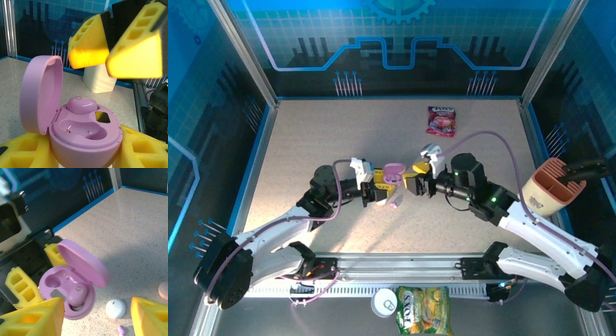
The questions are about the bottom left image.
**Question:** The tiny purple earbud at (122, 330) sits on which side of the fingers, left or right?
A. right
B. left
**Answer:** A

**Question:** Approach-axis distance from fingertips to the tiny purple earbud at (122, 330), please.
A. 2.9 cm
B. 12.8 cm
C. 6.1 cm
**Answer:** B

